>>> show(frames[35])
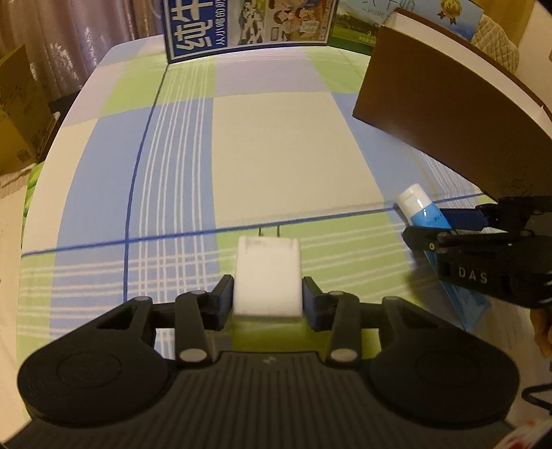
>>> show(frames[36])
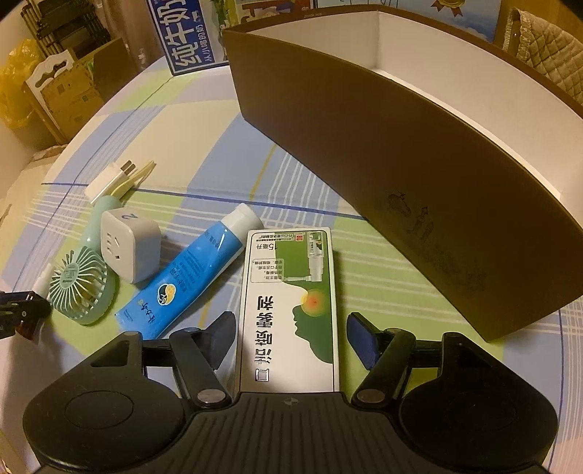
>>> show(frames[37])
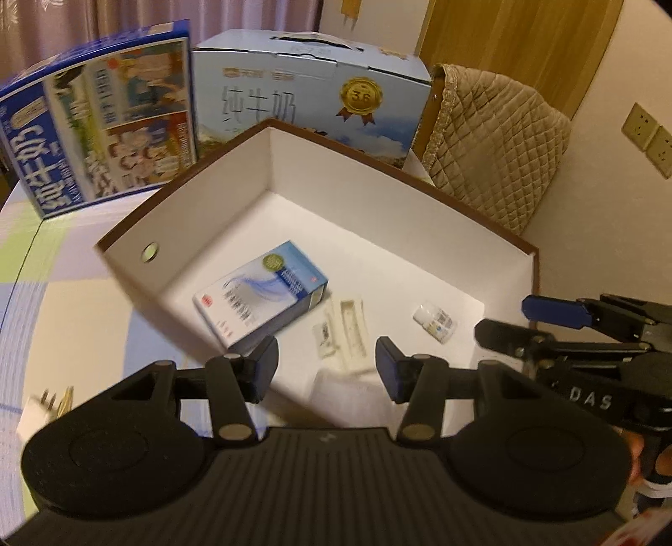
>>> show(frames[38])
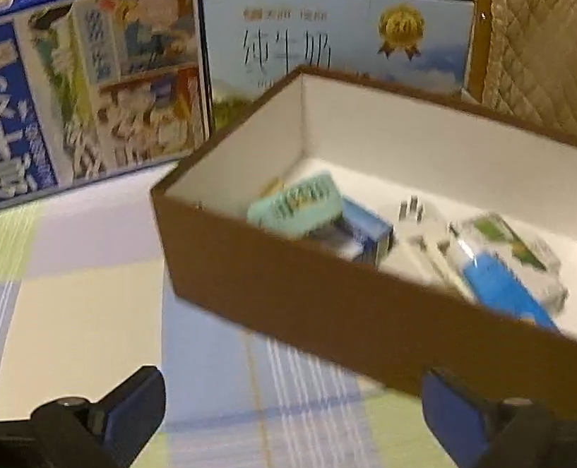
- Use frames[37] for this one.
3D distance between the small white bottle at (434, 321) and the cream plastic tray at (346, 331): 9.8 cm
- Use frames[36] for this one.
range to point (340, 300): 18.0 cm
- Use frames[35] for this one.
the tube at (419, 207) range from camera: 18.5 cm
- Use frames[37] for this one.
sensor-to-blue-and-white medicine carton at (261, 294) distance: 28.3 cm
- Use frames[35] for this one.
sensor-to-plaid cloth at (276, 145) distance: 23.4 cm
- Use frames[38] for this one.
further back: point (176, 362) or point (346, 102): Point (346, 102)
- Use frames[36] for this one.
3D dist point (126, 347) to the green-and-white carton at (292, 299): 8.1 cm
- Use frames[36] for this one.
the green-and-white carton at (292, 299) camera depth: 13.5 cm
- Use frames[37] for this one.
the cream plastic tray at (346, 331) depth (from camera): 29.1 cm
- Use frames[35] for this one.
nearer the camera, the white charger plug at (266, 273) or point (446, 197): The white charger plug at (266, 273)
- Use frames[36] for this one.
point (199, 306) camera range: 18.6 cm
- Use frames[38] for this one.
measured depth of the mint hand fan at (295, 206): 39.7 cm
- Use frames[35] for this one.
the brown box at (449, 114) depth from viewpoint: 19.8 cm
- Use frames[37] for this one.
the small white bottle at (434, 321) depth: 31.3 cm
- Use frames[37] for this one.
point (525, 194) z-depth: 63.3 cm
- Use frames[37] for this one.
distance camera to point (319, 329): 31.3 cm
